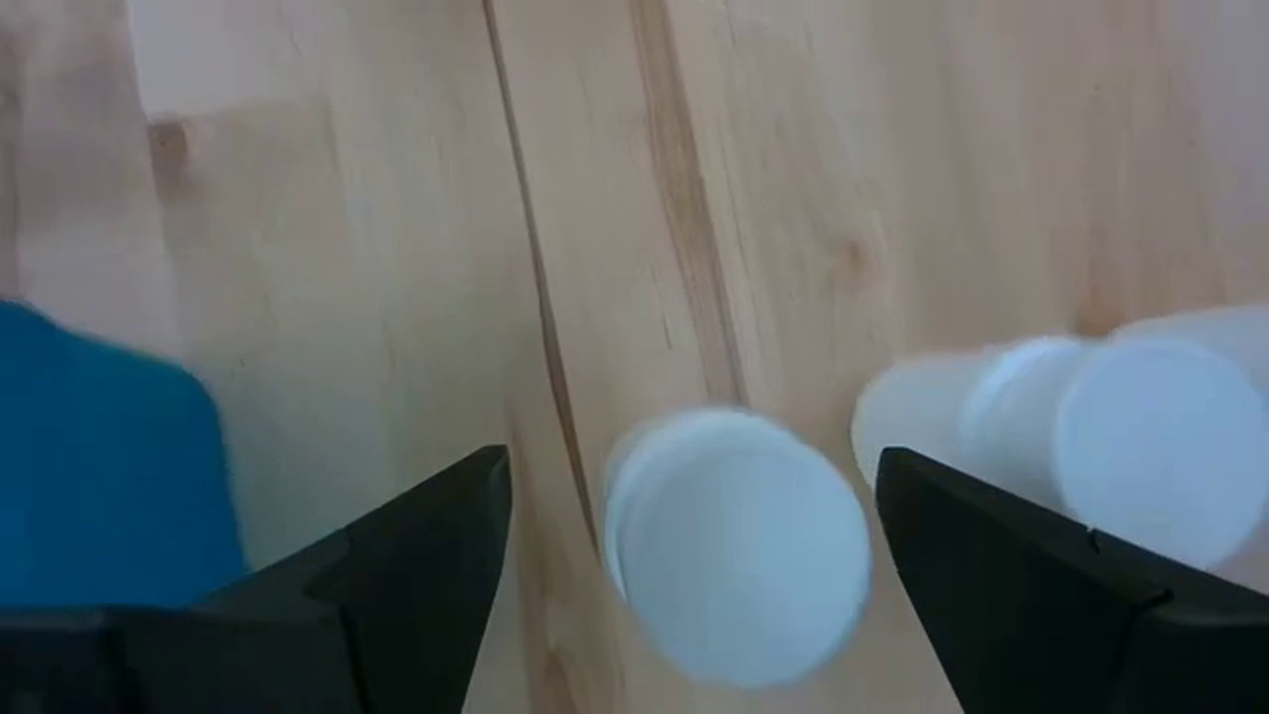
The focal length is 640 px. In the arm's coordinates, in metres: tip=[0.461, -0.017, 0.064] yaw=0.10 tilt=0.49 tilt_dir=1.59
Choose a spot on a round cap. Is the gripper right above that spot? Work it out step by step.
Round cap: at (738, 556)
Where the gripper would land: (699, 474)
Offset right in the image ~ 0.003 m
Offset up in the image ~ -0.011 m
Image right, in the arm's axes = (cos(yaw), sin(yaw)) = (cos(0.10), sin(0.10)) = (0.995, 0.100)
Image up, in the arm's axes = (-sin(yaw), cos(yaw)) = (-0.100, 0.995)
Move = offset right * image right + offset up * image up = 0.003 * (0.995, 0.100) + (-0.011) * (-0.100, 0.995) = (0.004, -0.011) m
Goal = tip + move = (0.461, -0.017) + (0.004, -0.011) = (0.465, -0.028) m
Length of the move = sqrt(0.004**2 + (-0.011)**2) = 0.012 m
Lined up (within 0.02 m)? 0.012 < 0.02, so yes
